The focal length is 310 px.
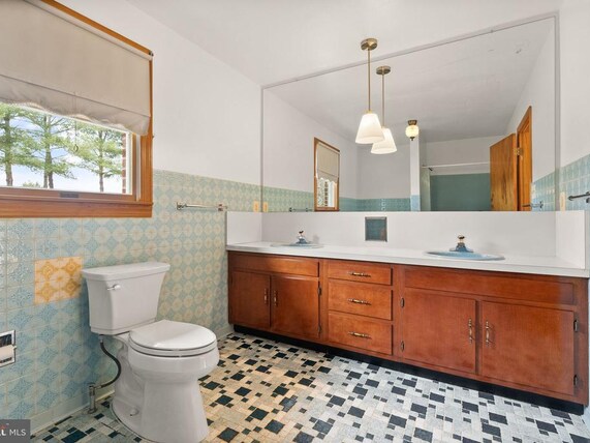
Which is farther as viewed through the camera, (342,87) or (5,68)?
(342,87)

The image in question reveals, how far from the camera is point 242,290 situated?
8.90 feet

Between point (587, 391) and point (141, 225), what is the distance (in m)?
2.63

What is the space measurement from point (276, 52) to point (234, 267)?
1.81 metres

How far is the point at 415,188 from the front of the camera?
234 cm

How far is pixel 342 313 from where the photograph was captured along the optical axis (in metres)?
2.27

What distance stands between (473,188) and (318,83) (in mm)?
1605

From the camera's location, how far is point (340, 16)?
6.76 ft

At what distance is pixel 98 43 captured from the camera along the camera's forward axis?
1750mm

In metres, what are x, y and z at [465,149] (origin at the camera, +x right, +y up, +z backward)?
(1.16, 0.49, -2.16)

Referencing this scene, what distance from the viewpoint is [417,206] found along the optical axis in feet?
7.75

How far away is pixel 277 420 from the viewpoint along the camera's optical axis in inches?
63.5

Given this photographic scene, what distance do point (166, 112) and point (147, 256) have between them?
3.27ft

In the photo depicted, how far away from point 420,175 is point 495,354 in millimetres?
1223

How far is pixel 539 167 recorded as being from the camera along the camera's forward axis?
2107 mm

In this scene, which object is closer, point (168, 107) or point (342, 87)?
point (168, 107)

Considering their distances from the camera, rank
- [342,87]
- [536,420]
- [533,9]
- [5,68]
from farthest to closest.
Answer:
[342,87]
[533,9]
[536,420]
[5,68]

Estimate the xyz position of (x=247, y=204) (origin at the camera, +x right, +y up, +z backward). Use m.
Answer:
(-0.45, 0.16, -2.95)

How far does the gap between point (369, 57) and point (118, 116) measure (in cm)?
192

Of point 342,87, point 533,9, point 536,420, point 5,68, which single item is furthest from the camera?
point 342,87

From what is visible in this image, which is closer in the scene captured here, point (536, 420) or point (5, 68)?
point (5, 68)

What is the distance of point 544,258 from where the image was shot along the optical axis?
6.58 feet

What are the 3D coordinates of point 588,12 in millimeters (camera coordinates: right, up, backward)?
(1435, 1019, -1568)
